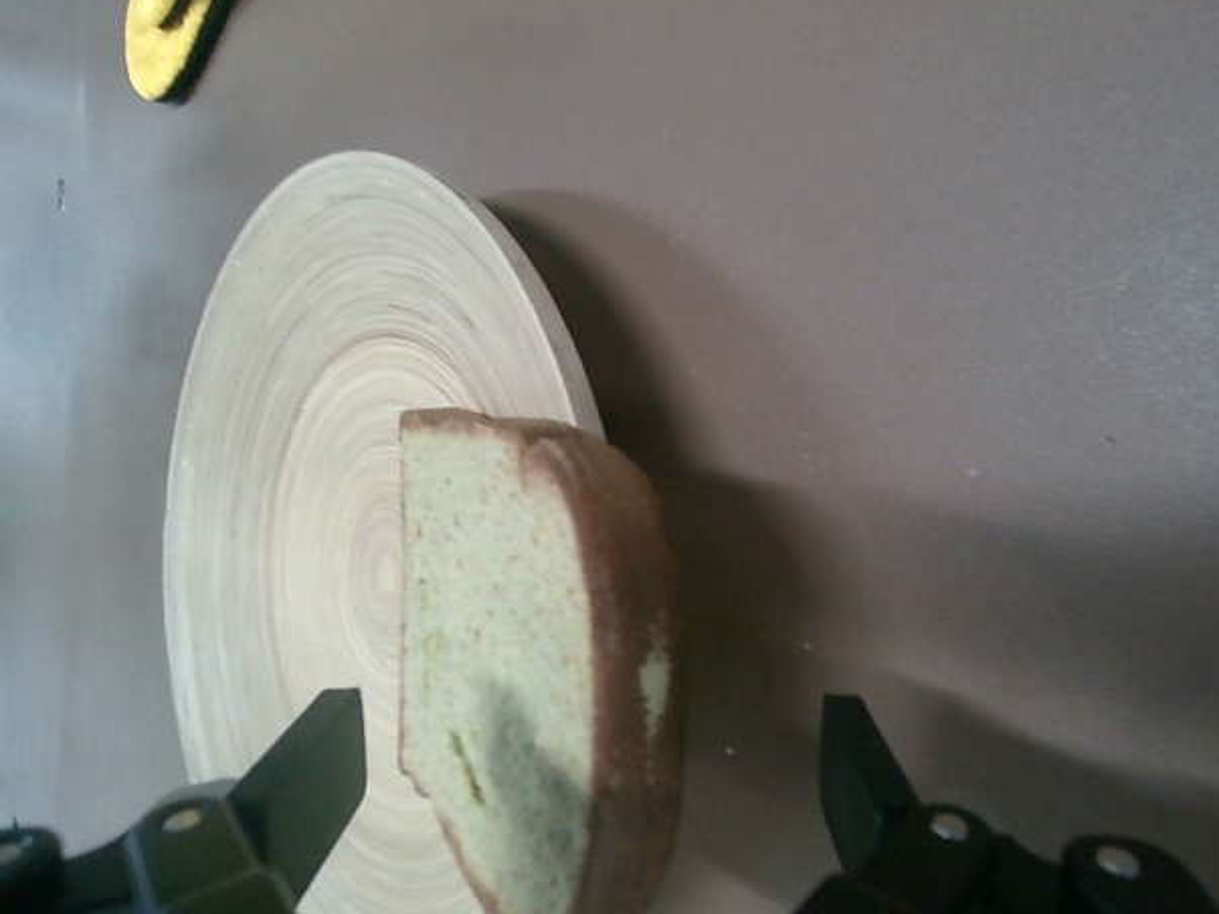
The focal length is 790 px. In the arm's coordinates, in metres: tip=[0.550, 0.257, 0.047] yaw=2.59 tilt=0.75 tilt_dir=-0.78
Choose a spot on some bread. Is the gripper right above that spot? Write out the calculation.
Bread: at (540, 716)
Where the gripper would land: (600, 716)
Offset right in the picture ≈ -0.009 m
Offset up in the picture ≈ 0.000 m
Picture right, in the arm's axes = (cos(yaw), sin(yaw)) = (cos(2.59), sin(2.59)) = (-0.852, 0.524)
Picture up, in the arm's axes = (-sin(yaw), cos(yaw)) = (-0.524, -0.852)
Move = offset right × picture right + offset up × picture up = -0.009 × (-0.852, 0.524) + 0.000 × (-0.524, -0.852) = (0.008, -0.005) m
Goal = tip + move = (0.550, 0.257) + (0.008, -0.005) = (0.558, 0.252) m
Distance to move = √(0.008² + (-0.005)²) = 0.009 m
Lined up (within 0.02 m)? 0.009 < 0.02, so yes
